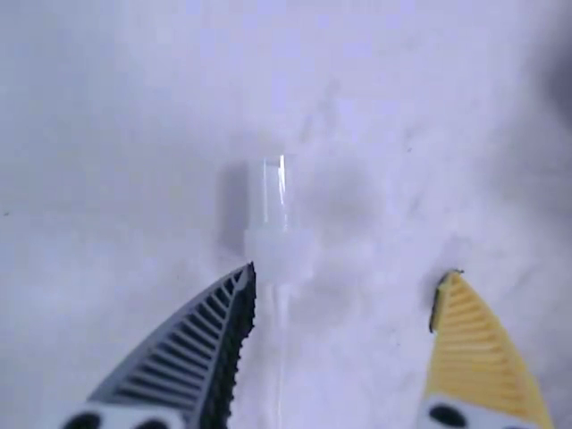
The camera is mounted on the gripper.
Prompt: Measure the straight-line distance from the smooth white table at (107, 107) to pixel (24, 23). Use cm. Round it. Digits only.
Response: 4

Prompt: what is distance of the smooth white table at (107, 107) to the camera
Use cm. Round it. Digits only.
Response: 15

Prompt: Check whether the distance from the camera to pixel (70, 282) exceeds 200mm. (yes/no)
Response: No

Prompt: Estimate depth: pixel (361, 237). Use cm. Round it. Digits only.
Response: 15

